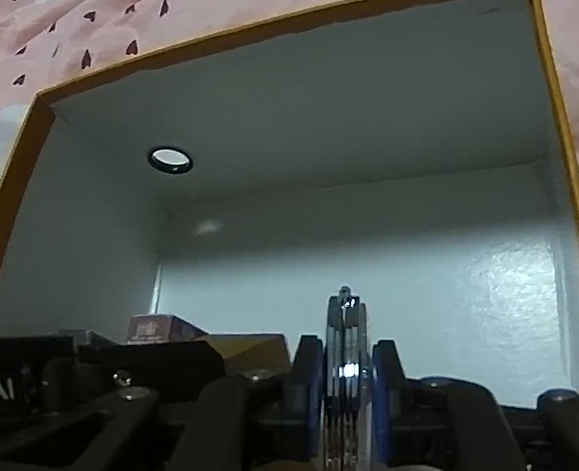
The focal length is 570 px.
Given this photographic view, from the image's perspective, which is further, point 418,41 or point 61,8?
point 61,8

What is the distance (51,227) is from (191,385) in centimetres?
13.5

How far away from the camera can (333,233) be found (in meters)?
0.279

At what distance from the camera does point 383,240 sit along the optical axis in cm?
26.7

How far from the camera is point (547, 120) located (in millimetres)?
221

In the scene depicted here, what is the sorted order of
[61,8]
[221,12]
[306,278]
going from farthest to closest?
[61,8] > [221,12] > [306,278]

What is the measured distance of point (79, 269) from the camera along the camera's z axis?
265 mm

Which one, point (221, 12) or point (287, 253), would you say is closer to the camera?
point (287, 253)

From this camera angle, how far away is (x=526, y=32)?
17.9cm

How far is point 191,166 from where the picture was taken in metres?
0.289

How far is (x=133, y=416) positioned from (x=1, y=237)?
0.560 feet

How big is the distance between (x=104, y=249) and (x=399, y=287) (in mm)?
147

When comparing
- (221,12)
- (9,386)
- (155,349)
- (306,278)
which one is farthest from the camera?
(221,12)

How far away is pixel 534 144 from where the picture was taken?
0.780ft

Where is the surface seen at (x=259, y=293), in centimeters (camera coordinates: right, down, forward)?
(-1.5, 2.9, 28.4)

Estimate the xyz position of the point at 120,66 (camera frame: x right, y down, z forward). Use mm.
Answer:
(-71, -68, 223)

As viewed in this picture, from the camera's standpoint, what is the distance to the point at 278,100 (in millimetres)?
234

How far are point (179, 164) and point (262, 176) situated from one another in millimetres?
43

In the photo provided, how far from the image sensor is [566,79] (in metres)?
0.240

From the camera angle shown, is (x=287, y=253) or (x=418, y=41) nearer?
(x=418, y=41)

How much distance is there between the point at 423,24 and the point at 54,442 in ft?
0.555

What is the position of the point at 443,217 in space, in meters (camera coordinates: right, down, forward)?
(0.070, -0.008, 0.258)
